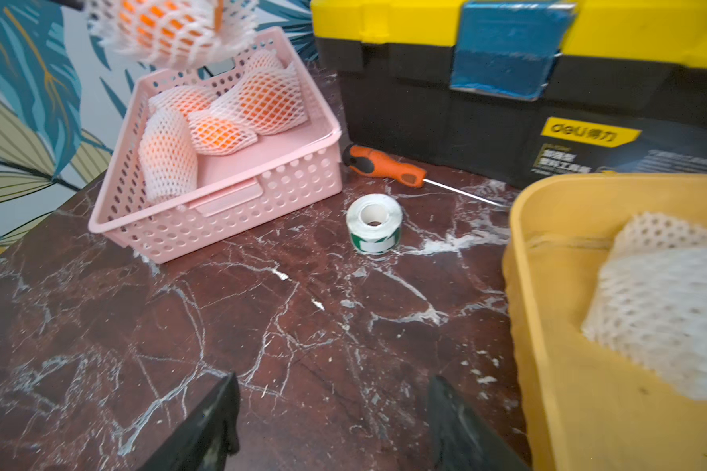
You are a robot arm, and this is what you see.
If the gripper closed right now aiming at the orange-handled screwdriver at pixel [372, 163], on which side of the gripper, from the camera's view, would the orange-handled screwdriver at pixel [372, 163] be left behind, left or right?
(A) right
(B) left
A
If the photo were rotated a quarter turn counterclockwise, would the yellow tray at pixel [612, 424] end up nearer the bottom or top?
(A) top
(B) bottom
A
If I rotate the picture 90 degrees clockwise, is the gripper below or above the orange-handled screwdriver at pixel [372, 163]?
(A) above
(B) below
A
